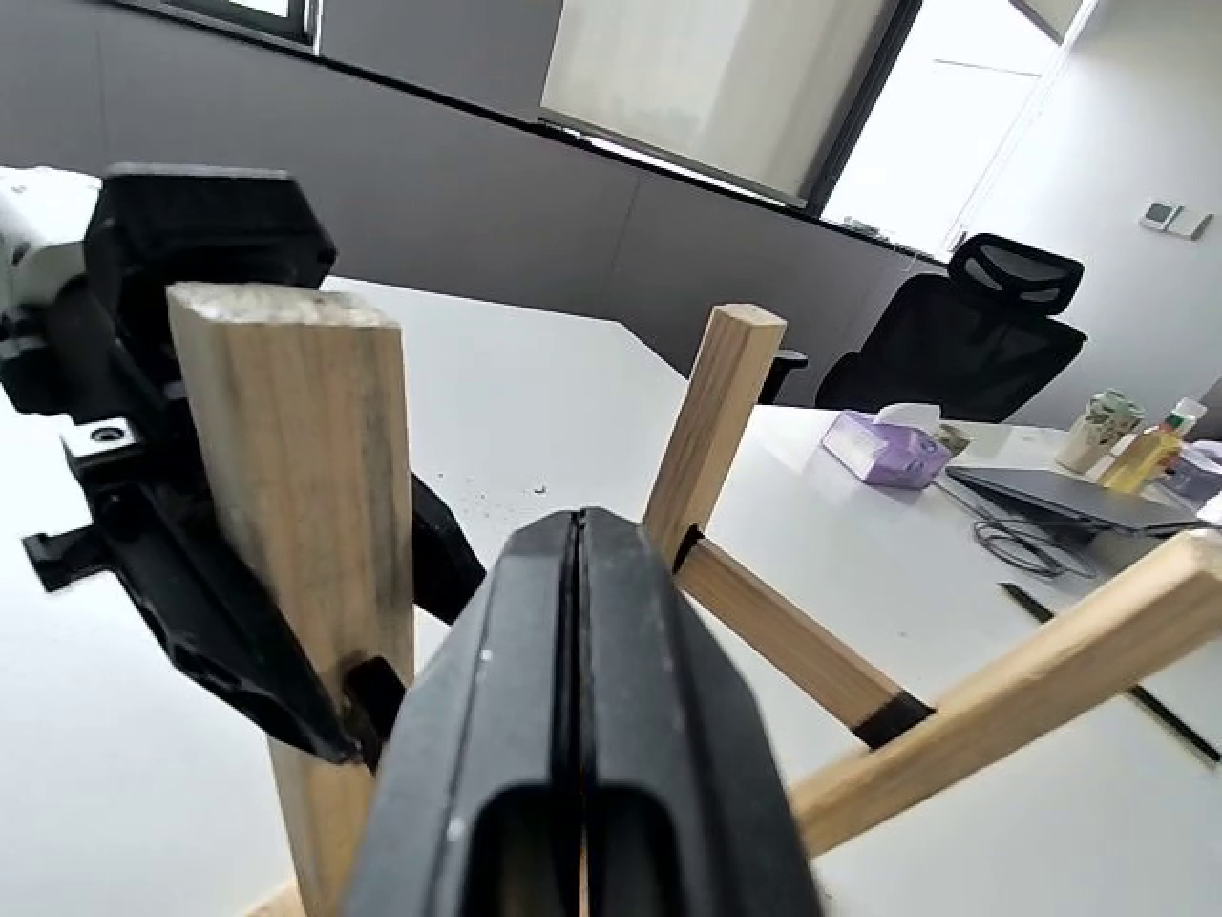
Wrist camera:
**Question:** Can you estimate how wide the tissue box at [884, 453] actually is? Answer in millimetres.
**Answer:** approx. 79 millimetres

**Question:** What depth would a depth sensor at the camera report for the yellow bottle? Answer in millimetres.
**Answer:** approx. 956 millimetres

